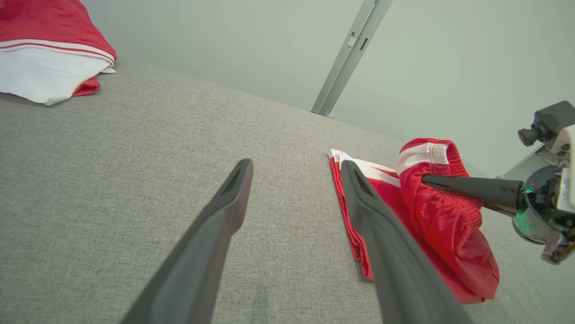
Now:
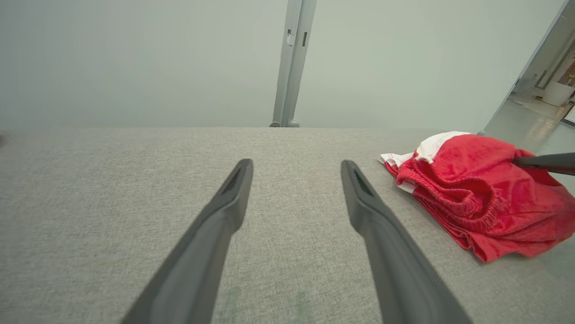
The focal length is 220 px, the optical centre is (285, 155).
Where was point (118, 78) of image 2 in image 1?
[195, 35]
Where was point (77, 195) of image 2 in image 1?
[183, 121]
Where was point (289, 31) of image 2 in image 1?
[352, 34]
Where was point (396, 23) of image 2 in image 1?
[452, 52]
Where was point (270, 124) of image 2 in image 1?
[308, 111]
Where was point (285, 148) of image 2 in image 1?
[331, 134]
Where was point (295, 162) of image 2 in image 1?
[337, 146]
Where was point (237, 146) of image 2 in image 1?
[293, 120]
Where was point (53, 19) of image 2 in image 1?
out of view
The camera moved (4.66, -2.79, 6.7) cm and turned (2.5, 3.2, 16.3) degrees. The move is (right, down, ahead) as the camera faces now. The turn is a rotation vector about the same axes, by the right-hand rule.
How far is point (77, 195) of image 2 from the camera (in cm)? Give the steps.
In image 1: (183, 121)
Lens distortion: too large to triangulate
Depth by eye ≈ 19.3 cm
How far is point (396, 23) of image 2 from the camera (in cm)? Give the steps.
In image 1: (452, 52)
Lens distortion: small
Corrected for the turn = (452, 52) rotated by (-2.5, -3.2, -16.3) degrees = (398, 28)
Parallax in y = 28 - 23 = 5 px, too small to triangulate
Depth by eye ≈ 63.7 cm
